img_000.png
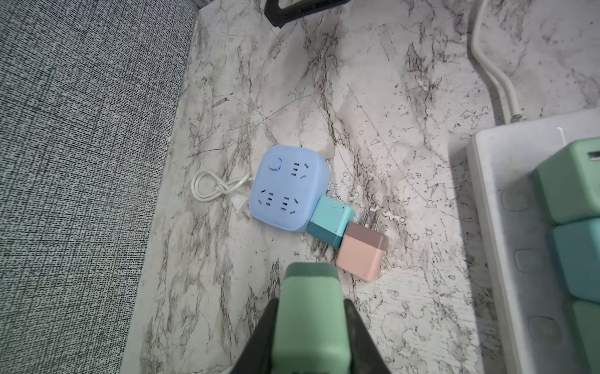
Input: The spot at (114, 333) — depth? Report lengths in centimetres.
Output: ~40.2 cm
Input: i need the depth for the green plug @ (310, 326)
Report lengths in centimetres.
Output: ~7.1 cm
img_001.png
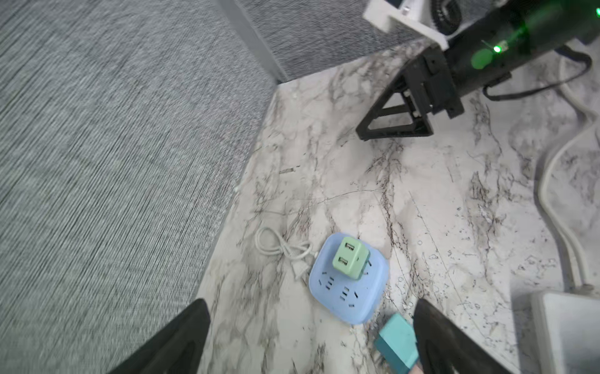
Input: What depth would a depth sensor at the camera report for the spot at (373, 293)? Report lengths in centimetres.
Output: ~26.6 cm
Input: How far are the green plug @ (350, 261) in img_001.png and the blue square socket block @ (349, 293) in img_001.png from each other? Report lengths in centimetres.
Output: ~5.7 cm
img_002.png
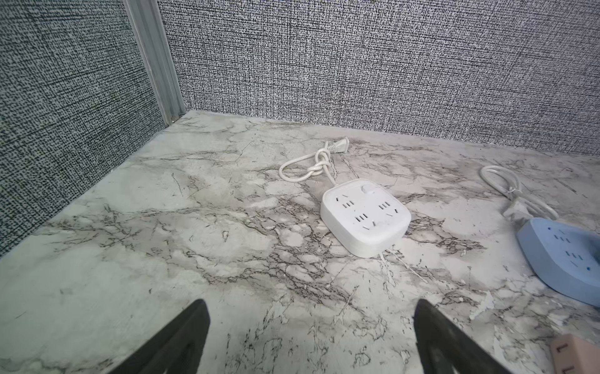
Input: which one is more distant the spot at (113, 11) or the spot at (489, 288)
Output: the spot at (113, 11)
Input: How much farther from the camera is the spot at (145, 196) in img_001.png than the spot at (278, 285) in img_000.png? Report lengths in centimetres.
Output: 15.5 cm
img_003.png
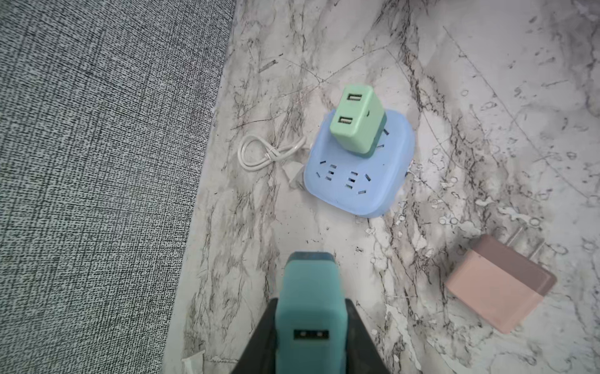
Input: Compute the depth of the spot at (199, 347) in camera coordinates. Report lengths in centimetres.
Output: ~33.0 cm
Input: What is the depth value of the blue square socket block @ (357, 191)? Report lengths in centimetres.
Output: ~19.6 cm
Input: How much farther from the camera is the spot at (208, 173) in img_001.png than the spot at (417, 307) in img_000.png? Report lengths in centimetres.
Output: 32.9 cm
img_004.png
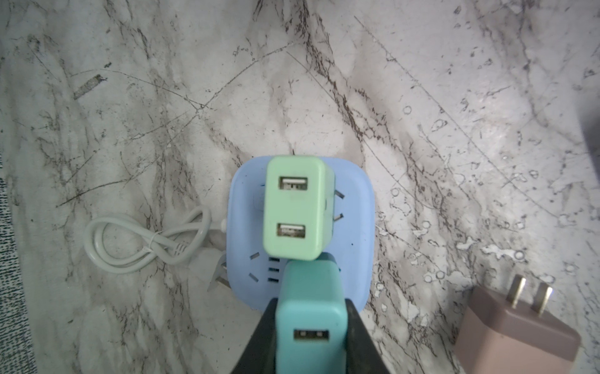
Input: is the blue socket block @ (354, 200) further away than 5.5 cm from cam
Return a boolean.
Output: true
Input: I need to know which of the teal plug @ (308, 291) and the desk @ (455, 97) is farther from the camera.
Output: the desk
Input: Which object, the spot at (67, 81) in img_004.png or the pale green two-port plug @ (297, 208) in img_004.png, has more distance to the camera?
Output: the spot at (67, 81) in img_004.png
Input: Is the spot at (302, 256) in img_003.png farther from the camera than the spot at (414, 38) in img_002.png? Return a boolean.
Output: false
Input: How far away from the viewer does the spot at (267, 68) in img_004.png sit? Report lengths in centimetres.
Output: ~16.7 cm
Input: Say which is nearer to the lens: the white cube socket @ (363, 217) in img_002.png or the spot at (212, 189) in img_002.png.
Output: the white cube socket @ (363, 217) in img_002.png
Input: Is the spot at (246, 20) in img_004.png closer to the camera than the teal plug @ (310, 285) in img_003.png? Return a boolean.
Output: false
